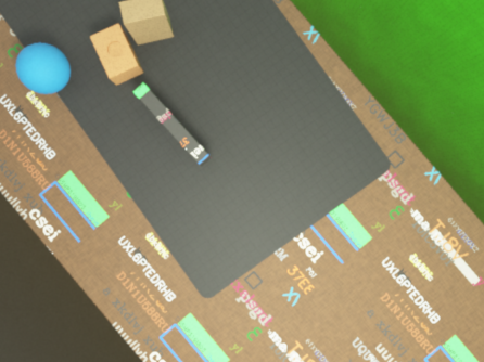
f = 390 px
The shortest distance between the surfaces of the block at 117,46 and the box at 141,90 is 3.1 cm.
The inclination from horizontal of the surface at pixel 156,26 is 90°.
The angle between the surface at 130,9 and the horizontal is 0°.
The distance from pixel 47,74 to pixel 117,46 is 10.9 cm.
